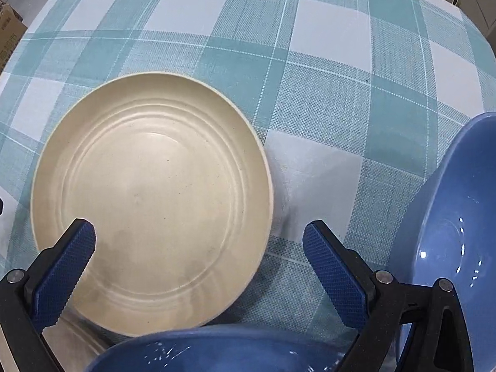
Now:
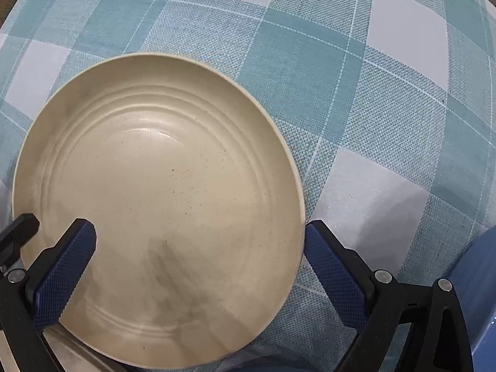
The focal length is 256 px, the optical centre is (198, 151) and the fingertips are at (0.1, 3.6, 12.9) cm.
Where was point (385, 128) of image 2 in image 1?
[309, 110]
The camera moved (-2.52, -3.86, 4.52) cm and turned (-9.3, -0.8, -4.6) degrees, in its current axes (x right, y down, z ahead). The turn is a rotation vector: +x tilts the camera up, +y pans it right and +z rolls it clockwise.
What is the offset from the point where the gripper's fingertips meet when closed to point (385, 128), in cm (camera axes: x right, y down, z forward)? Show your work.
In image 1: (309, 110)
Lens distortion: too large to triangulate
Depth by eye ≈ 12.7 cm
Right of the camera ≈ 11.5 cm
Down from the camera ≈ -1.4 cm
Offset = (right, down, depth) − fingertips = (11.5, -1.4, 12.7) − (0.1, 3.6, 12.9) = (11.4, -5.0, -0.2) cm
Between the fingers? no
